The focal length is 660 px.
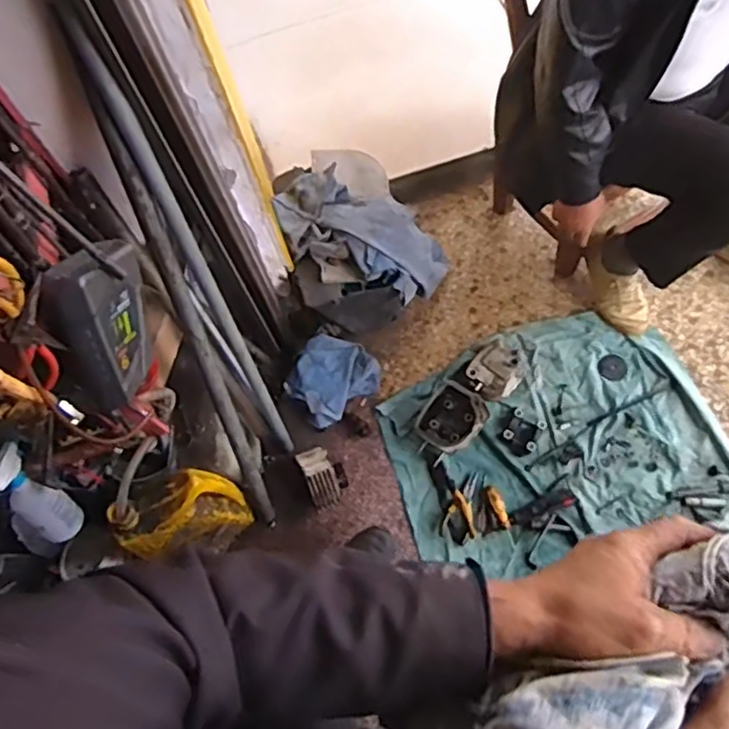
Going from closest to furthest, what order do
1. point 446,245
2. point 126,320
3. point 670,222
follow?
point 126,320 → point 670,222 → point 446,245

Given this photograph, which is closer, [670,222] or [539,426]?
[670,222]

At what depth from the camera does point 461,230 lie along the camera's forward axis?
1724mm

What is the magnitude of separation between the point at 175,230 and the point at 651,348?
3.682ft

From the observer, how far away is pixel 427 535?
1.422m

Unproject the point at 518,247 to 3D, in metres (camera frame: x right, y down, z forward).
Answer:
(0.394, -0.299, 1.697)

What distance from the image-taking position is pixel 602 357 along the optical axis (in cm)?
155.8

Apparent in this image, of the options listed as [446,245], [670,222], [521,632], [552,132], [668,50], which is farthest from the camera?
[446,245]

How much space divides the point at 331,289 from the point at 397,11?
0.966 metres

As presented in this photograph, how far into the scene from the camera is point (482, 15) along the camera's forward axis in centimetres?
179.5

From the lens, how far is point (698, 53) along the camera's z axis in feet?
3.666

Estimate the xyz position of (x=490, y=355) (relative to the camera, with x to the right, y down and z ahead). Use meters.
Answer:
(0.288, -0.020, 1.516)

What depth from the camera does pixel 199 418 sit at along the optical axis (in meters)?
1.382

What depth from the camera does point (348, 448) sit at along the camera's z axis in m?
1.523

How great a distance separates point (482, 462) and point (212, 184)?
818 mm

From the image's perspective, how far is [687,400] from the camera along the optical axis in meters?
1.507

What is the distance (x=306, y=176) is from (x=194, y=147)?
1.584 feet

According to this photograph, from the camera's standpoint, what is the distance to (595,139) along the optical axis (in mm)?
1162

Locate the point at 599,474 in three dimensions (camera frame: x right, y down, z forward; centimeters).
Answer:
(51.5, 24.1, 145.6)

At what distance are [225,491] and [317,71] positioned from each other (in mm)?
1224

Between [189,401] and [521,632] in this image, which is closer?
[521,632]

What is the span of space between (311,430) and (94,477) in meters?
0.478

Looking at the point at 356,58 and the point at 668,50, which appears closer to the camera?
the point at 668,50
